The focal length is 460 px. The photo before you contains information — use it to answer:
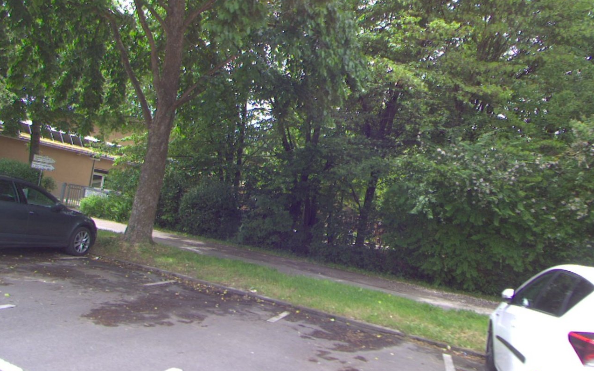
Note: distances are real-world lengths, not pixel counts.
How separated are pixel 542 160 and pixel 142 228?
32.5 ft

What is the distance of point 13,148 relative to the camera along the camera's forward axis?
32.1m

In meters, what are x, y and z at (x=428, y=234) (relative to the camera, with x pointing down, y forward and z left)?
(1.40, 13.33, -3.88)

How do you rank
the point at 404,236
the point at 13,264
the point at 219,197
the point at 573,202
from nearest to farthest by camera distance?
1. the point at 13,264
2. the point at 573,202
3. the point at 404,236
4. the point at 219,197

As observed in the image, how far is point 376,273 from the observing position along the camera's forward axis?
13900 mm

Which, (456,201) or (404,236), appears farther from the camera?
(404,236)

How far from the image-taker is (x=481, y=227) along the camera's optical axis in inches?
480

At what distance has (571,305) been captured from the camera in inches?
119

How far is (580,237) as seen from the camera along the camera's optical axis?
35.9 ft

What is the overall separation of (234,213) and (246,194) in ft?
4.47

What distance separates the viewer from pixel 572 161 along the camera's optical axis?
11898mm

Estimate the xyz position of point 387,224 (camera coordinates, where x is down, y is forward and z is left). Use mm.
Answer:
(1211, 14407, -2893)

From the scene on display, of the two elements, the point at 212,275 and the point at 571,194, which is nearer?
the point at 212,275

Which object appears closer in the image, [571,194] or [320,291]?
[320,291]

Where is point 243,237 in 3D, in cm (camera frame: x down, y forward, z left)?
(191, 1774, 204)

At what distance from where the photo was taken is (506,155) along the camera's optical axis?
37.8 feet

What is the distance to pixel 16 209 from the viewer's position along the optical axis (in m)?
8.62

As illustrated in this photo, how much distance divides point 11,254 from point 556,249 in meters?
12.4

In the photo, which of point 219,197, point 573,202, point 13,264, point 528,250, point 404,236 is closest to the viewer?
point 13,264

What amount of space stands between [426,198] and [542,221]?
300 cm

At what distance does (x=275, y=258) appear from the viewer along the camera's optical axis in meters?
14.4

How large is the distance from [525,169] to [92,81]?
13432mm

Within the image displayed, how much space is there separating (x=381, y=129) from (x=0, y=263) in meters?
19.4
